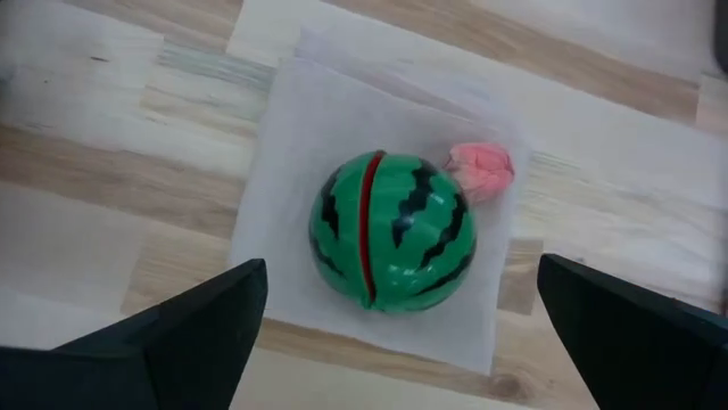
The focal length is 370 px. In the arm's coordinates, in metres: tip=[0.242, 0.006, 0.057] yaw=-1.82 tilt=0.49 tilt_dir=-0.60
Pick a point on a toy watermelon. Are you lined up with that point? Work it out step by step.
Toy watermelon: at (390, 231)
Where the gripper would land: (397, 271)
Gap right in the image ≈ -0.001 m
Gap up in the image ≈ 0.013 m
Image right, in the arm's axes = (cos(yaw), sin(yaw)) = (cos(-1.82), sin(-1.82)) = (-0.247, -0.969)
Image up, in the arm's axes = (-sin(yaw), cos(yaw)) = (0.969, -0.247)
Move = gap right × image right + gap up × image up = -0.001 × (-0.247, -0.969) + 0.013 × (0.969, -0.247) = (0.013, -0.002) m
Target = tip + move = (0.242, 0.006) + (0.013, -0.002) = (0.255, 0.004) m
Distance to move = √(0.013² + (-0.002)²) = 0.013 m
Lined up (within 0.02 m)? 0.013 < 0.02, so yes
